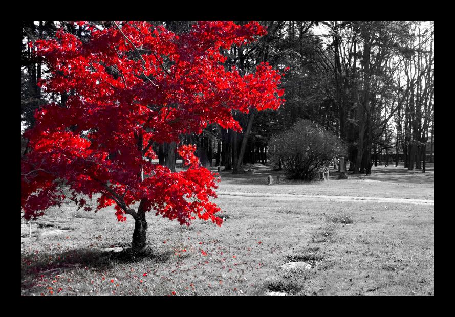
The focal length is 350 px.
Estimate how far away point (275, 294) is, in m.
4.465
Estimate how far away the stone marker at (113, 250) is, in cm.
658.6
